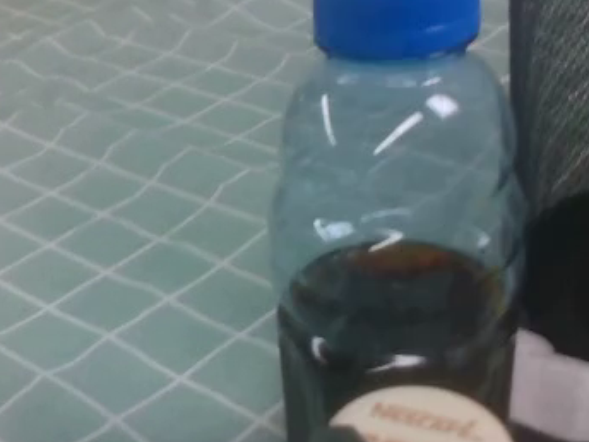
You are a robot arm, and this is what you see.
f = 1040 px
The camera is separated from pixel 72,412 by 39 cm.
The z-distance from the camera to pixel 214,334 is 42 cm.
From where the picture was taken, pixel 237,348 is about 42 cm away.
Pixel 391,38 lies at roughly 26 cm from the camera.
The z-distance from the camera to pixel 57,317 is 44 cm.
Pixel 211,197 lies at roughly 52 cm from the camera.
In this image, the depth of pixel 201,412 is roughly 39 cm.
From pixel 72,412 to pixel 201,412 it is 5 cm.
